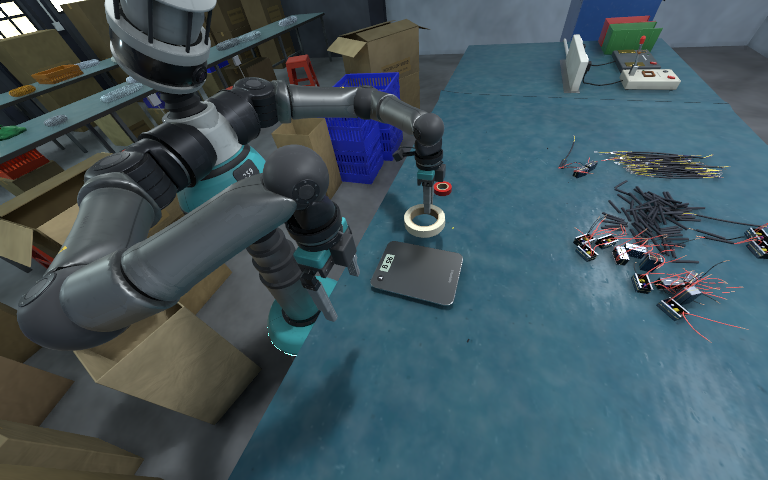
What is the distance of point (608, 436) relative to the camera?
1.587 feet

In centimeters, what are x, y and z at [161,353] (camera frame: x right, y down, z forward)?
(-74.7, 38.1, 93.7)

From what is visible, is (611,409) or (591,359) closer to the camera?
(611,409)

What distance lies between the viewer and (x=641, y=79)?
1323mm

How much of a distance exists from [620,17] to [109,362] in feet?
10.573

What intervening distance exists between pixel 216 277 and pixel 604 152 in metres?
2.075

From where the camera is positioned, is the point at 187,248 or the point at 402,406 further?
the point at 402,406

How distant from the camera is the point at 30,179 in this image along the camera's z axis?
2463mm

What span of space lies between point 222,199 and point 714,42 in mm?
5985

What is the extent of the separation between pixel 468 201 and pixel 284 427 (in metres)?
0.795

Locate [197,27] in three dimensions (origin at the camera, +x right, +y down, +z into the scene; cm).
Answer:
(-30.2, -34.4, 45.2)

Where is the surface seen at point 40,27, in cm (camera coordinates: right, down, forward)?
(-474.9, -293.8, 385.8)

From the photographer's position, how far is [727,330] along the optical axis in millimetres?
577

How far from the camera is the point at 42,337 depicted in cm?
26.4

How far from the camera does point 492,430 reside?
50.8 centimetres

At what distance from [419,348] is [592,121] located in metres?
1.252

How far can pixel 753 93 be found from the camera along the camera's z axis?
2672 millimetres

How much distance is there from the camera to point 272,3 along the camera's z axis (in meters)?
4.668

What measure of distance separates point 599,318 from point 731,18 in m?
5.420

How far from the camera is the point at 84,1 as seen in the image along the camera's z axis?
3823mm

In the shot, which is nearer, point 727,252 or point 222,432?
point 727,252

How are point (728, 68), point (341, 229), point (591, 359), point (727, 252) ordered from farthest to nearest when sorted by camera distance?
point (728, 68), point (727, 252), point (591, 359), point (341, 229)

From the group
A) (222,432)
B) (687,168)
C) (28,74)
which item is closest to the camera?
(687,168)
